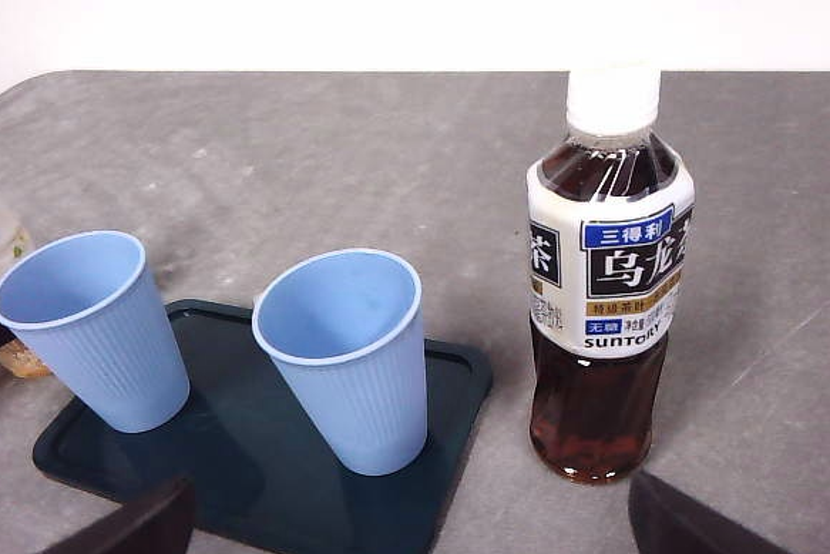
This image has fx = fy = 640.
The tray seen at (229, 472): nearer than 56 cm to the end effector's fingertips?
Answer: yes
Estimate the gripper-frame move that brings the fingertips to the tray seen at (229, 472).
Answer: left 10.7 cm, down 13.7 cm, forward 21.9 cm
